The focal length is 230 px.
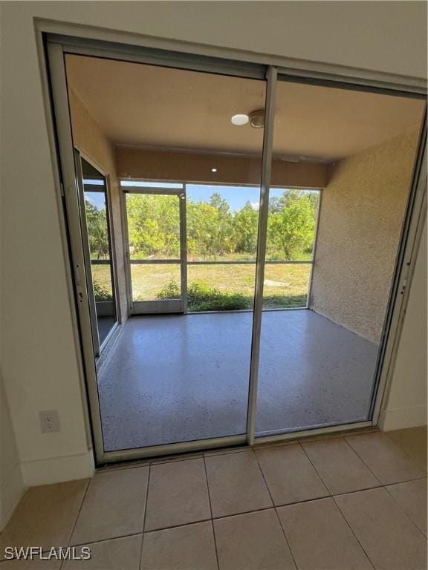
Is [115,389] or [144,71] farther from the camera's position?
[115,389]

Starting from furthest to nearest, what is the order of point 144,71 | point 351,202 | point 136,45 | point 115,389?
point 351,202, point 115,389, point 144,71, point 136,45

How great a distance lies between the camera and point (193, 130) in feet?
8.41

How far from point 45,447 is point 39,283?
92cm

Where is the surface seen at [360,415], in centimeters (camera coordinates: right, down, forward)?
(112, 101, 181)

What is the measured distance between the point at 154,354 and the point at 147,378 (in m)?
0.45

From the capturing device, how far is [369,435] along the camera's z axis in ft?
5.45

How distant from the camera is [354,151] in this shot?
3.03 metres

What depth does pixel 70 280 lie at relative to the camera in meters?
1.16

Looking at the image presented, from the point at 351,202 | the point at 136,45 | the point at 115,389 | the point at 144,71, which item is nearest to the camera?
the point at 136,45

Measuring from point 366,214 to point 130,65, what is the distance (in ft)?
9.86

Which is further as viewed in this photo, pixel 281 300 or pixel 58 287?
pixel 281 300

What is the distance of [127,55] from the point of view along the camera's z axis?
1045mm

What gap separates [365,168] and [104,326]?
12.6 feet

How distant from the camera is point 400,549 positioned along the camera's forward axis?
3.44 ft

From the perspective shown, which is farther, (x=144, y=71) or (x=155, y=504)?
(x=144, y=71)

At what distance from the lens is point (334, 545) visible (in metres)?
1.06

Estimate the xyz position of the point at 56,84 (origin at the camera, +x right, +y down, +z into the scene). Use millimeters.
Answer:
(-676, -860, 1005)

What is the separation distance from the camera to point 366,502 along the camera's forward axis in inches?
48.6

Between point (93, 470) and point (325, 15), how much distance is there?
260 cm

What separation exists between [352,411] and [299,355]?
0.89m

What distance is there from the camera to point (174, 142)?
2.94 meters

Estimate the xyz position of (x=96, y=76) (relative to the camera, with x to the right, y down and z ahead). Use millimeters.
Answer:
(-766, -1355, 1526)
